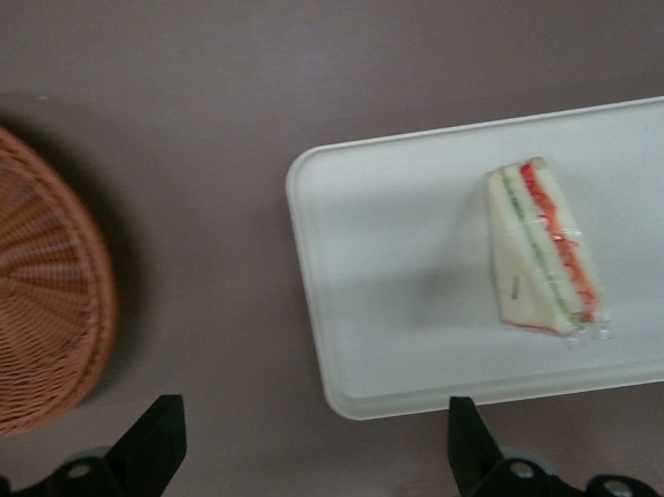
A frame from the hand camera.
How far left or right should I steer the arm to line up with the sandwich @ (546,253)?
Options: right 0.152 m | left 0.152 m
right 0.152 m
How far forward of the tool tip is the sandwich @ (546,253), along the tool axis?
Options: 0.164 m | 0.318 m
0.164 m
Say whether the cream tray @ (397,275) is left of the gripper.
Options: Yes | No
No
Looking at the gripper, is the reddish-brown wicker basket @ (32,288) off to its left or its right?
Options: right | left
left
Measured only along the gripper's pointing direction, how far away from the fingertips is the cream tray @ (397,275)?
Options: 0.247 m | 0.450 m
0.247 m
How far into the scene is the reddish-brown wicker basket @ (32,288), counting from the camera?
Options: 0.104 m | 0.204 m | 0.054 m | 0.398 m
0.398 m
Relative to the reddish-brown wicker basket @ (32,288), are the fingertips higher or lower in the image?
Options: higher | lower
lower
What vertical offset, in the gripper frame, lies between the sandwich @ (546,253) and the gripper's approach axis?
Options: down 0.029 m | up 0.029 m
up 0.029 m
